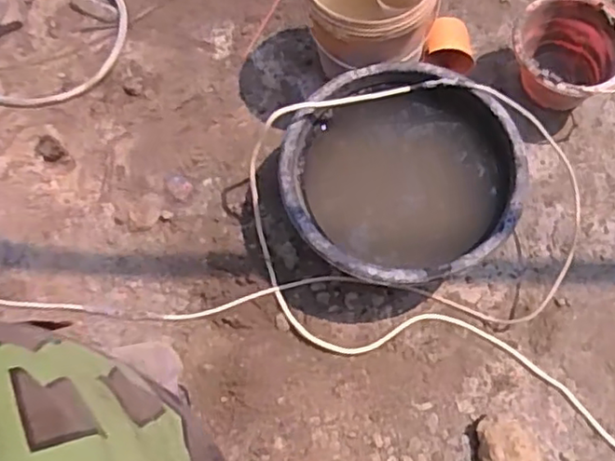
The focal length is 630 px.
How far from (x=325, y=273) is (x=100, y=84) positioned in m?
0.798

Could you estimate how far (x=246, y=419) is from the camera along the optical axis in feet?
4.362

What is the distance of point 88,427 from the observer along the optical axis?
0.312 m

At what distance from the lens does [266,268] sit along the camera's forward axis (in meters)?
1.467

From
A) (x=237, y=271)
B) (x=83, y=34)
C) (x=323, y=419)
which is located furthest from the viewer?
(x=83, y=34)

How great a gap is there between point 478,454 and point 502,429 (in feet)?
0.254

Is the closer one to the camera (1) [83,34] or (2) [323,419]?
(2) [323,419]

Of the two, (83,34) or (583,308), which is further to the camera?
(83,34)

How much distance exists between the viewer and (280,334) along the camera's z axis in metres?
1.413

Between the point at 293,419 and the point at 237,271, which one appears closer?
the point at 293,419

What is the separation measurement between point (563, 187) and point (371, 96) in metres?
0.524

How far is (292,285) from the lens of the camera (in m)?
1.446

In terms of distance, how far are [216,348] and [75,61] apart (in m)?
0.862

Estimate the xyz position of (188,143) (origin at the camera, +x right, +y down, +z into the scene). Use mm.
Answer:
(-289, -220, 1629)

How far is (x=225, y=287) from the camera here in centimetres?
146.0

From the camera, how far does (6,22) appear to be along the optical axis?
1767mm

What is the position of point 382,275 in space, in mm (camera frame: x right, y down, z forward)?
(149, 86, 1236)

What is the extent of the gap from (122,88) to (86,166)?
0.762 feet

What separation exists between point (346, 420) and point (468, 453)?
0.259 m

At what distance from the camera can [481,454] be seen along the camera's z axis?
4.176 feet

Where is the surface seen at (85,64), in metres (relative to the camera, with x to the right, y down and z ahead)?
(-0.567, -0.435, 1.712)

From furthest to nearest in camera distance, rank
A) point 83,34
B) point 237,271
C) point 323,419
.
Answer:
point 83,34, point 237,271, point 323,419

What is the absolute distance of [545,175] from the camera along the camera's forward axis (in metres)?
1.474
